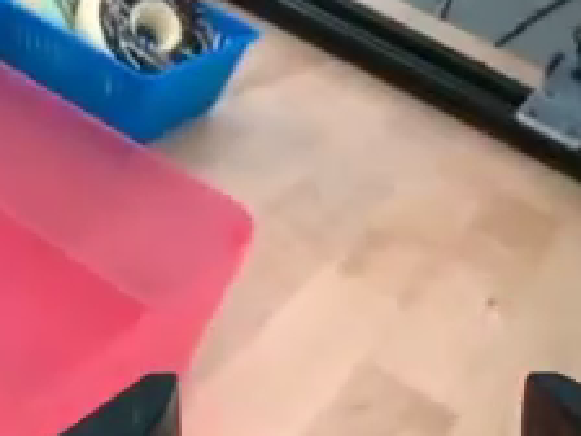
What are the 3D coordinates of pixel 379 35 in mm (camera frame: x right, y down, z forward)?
(70, -143, 670)

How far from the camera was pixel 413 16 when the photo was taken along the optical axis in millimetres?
755

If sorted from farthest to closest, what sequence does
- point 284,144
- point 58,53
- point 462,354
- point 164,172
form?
point 284,144 → point 58,53 → point 462,354 → point 164,172

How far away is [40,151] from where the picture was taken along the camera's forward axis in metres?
0.369

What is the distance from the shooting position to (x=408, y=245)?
18.47 inches

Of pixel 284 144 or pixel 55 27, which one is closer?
pixel 55 27

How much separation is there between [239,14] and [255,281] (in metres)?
0.316

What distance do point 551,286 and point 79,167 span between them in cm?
27.0

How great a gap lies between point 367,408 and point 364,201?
162mm

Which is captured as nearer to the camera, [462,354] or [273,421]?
[273,421]

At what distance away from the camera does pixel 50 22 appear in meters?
0.433

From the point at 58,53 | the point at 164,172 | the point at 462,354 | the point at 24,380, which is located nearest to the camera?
the point at 24,380

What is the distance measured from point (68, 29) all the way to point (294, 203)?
154mm

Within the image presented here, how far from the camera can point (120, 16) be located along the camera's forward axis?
45.5 centimetres

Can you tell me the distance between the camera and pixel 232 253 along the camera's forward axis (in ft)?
1.039

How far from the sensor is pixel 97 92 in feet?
1.443

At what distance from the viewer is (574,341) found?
1.445 ft

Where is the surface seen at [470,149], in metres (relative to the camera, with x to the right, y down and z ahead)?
(0.124, -0.047, 0.586)

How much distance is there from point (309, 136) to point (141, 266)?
0.203 meters

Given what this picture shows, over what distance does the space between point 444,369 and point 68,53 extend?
0.247m

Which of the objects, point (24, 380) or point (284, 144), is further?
point (284, 144)

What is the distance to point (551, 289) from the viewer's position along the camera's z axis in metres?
0.473

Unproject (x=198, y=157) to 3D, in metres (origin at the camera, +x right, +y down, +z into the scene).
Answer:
(-0.053, -0.034, 0.480)
